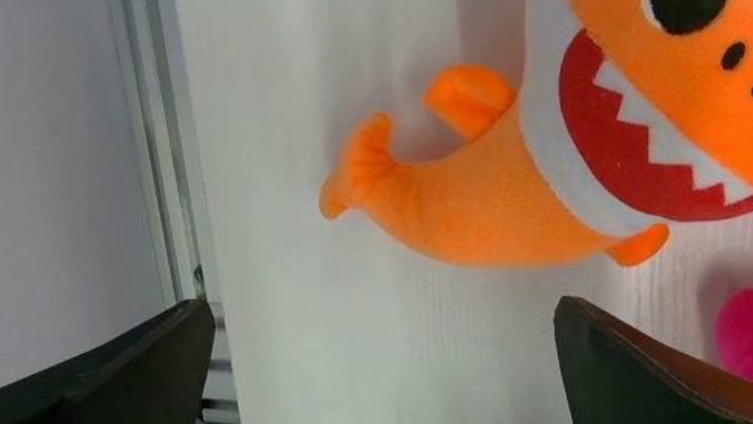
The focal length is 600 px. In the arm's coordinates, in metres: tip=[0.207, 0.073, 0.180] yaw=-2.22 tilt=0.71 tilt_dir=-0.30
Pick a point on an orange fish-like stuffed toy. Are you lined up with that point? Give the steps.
Orange fish-like stuffed toy: pixel (693, 88)
Going straight down, the gripper lands at: (463, 227)
Error right in the picture: about 0.077 m
Error up in the picture: about 0.054 m
Picture right, in the arm's axes = (cos(yaw), sin(yaw)) = (cos(-2.22), sin(-2.22)) = (-0.605, -0.797)
Picture up, in the arm's axes = (-sin(yaw), cos(yaw)) = (0.797, -0.605)
Move = error right * picture right + error up * picture up = 0.077 * (-0.605, -0.797) + 0.054 * (0.797, -0.605) = (-0.004, -0.094) m
Goal = tip + move = (0.207, 0.073) + (-0.004, -0.094) = (0.203, -0.021) m
Length of the move = sqrt((-0.004)^2 + (-0.094)^2) = 0.094 m
Lined up (within 0.02 m)? 0.094 >= 0.02, so no
